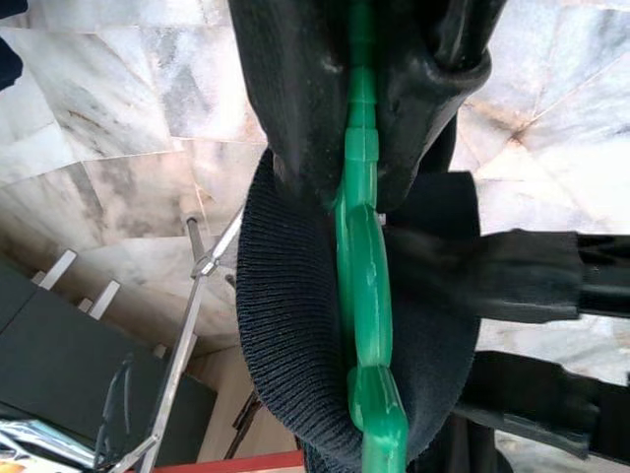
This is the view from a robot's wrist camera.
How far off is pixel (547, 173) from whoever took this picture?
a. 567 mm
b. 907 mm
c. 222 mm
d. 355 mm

b

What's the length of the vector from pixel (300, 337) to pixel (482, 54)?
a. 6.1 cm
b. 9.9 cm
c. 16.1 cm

a

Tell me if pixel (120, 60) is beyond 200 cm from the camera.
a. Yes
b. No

b

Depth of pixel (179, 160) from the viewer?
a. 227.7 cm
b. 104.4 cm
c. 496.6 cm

b

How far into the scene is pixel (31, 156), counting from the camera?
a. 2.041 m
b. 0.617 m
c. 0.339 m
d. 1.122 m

d

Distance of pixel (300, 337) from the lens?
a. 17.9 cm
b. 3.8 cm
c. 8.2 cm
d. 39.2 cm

c

